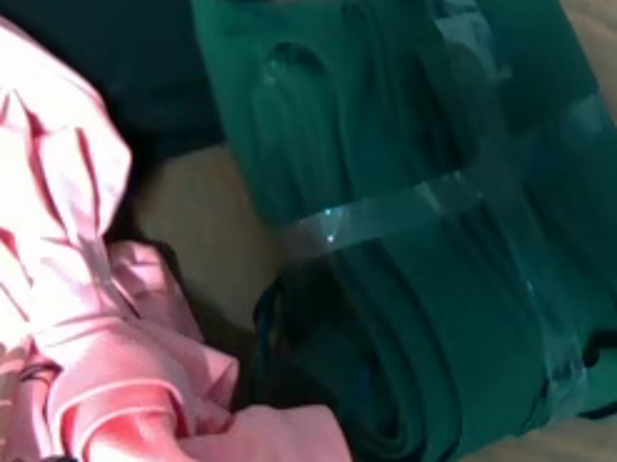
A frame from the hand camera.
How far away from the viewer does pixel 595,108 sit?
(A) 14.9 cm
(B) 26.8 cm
(B)
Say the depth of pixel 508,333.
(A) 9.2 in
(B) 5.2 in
(A)
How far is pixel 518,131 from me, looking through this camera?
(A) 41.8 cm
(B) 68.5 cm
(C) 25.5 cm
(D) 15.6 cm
(C)
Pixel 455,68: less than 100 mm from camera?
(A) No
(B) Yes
(A)
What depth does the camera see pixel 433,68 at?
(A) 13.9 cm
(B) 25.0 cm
(B)
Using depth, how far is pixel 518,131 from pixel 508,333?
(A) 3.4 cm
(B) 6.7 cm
(B)
